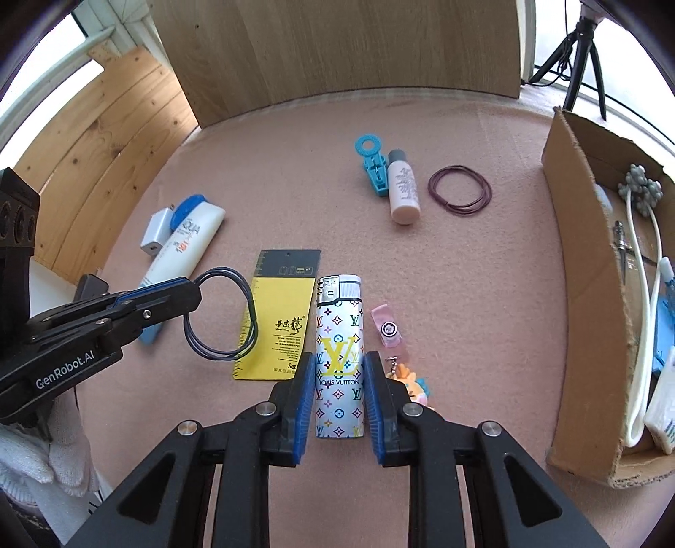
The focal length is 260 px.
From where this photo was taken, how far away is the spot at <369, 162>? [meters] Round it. Roughly 0.18 m.
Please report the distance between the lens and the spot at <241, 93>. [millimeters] Roughly 318 mm.
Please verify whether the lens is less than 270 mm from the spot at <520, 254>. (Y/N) Y.
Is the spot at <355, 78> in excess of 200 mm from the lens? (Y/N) Y.
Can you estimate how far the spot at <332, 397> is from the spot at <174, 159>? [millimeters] Roughly 481 mm.
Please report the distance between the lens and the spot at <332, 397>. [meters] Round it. Roughly 0.11 m.
